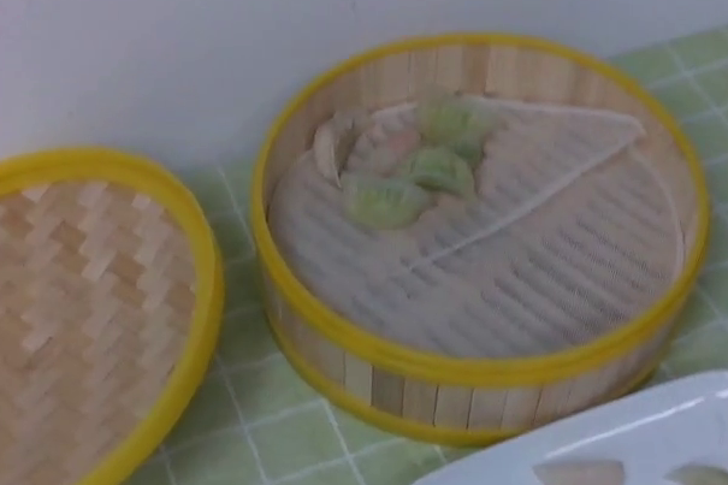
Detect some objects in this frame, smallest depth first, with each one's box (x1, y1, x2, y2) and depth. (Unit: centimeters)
bamboo steamer basket: [250, 34, 709, 444], 64.5 cm
green dumpling: [342, 175, 432, 231], 64.8 cm
green dumpling: [402, 146, 475, 199], 65.2 cm
green dumpling: [416, 91, 495, 156], 68.5 cm

